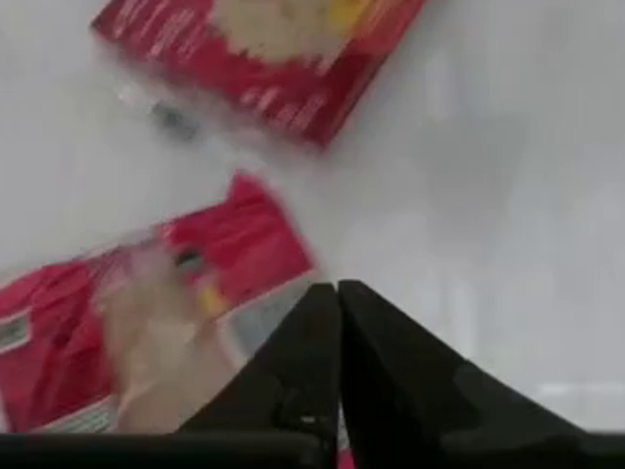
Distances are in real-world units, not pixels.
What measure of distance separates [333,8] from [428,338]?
0.18 meters

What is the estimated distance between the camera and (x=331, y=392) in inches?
2.66

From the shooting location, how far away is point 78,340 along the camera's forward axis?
7.22 inches

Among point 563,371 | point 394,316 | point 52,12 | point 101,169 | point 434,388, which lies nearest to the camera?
point 434,388

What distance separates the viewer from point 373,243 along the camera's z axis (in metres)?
0.22

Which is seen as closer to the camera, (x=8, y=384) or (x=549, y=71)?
(x=8, y=384)

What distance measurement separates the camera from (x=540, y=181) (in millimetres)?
225

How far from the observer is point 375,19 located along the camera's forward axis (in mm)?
234

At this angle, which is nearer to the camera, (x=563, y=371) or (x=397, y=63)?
(x=563, y=371)

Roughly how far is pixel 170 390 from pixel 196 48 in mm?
125

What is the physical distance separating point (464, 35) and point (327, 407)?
8.52 inches

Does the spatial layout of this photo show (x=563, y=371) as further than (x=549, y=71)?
No

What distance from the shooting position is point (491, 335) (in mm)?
206

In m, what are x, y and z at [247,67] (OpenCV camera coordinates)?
(-0.024, -0.062, 0.224)

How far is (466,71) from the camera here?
0.24 metres

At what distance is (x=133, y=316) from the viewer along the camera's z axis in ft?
0.62

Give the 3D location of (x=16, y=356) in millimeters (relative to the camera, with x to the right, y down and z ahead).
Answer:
(-89, 37, 181)

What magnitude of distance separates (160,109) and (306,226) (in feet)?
0.25

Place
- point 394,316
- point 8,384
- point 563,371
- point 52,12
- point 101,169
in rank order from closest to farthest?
point 394,316
point 8,384
point 563,371
point 101,169
point 52,12

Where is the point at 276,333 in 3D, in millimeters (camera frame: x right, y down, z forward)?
(-5, 13, 83)

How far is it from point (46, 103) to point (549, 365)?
0.673ft

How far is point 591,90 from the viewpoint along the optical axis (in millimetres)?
239

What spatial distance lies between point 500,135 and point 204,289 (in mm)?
123
